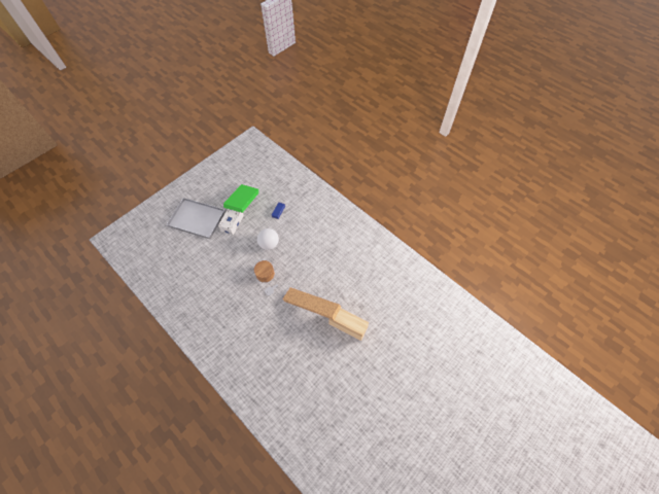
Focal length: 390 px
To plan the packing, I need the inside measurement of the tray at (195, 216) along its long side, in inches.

6.1in

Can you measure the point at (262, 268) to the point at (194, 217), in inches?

12.9in

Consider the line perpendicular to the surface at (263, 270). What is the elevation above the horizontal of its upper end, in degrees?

89°

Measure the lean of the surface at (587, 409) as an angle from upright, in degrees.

90°

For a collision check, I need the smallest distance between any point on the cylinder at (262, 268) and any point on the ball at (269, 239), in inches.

1.7in

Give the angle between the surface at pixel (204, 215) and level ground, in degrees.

0°

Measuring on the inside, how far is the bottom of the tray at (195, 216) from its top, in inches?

0.5in

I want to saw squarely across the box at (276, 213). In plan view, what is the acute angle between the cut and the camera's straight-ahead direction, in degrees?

68°

